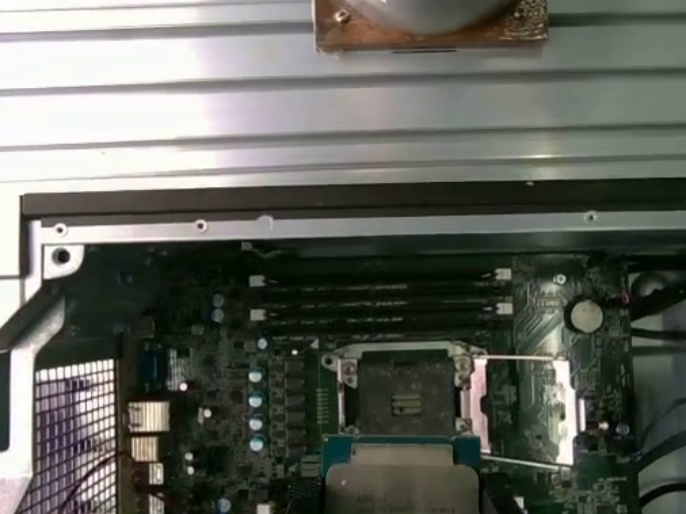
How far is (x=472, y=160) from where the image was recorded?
0.365m

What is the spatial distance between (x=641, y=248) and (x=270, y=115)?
25.6cm

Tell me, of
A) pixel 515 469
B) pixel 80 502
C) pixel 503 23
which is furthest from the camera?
pixel 503 23

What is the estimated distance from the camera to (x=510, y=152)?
365mm

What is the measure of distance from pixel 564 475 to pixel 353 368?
14.7 centimetres

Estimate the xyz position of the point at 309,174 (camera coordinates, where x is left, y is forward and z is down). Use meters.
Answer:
(0.022, 0.369, -0.056)

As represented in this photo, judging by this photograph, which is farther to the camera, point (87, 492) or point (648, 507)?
point (648, 507)

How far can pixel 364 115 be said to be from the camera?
372 millimetres

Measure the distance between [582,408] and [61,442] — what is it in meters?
0.253

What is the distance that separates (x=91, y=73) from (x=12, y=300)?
24.2 cm

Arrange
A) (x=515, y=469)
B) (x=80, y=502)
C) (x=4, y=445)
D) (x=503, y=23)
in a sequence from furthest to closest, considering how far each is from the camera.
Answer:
1. (x=503, y=23)
2. (x=515, y=469)
3. (x=80, y=502)
4. (x=4, y=445)

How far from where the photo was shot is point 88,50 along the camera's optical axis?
15.17 inches

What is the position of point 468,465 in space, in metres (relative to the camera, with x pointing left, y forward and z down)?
(-0.035, 0.146, 0.058)

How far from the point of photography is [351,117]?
37.2 cm

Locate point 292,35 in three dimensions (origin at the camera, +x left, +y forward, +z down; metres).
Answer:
(0.035, 0.381, -0.152)

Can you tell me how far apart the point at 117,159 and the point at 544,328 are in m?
0.303

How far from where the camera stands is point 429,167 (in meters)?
0.366

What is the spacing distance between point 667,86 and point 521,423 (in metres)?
0.252

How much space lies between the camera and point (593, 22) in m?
0.372

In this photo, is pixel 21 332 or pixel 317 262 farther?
pixel 317 262

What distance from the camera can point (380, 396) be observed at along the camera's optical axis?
32.6cm

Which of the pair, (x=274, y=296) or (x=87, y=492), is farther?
(x=274, y=296)

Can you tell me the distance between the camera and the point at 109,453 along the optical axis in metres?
0.289
